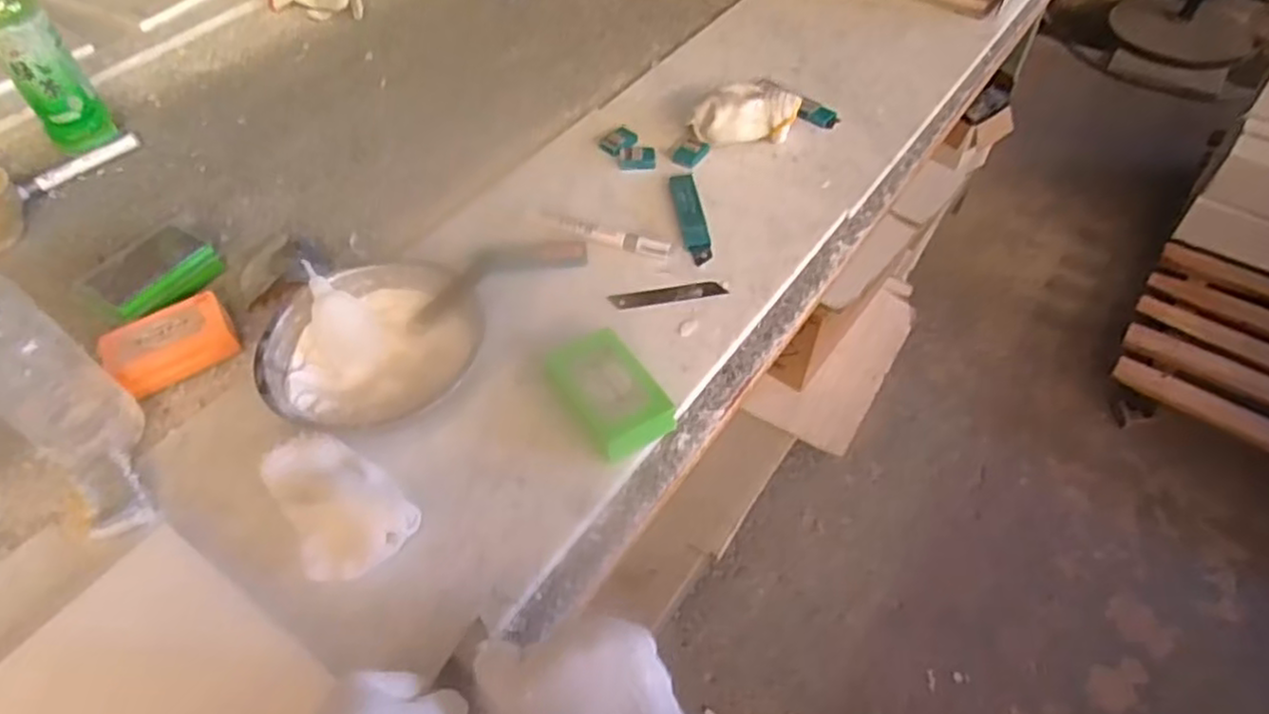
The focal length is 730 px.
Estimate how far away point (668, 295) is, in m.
0.622
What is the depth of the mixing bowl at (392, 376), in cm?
56.3
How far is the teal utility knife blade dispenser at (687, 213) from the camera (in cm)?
67.8
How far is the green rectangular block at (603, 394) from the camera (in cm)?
53.8
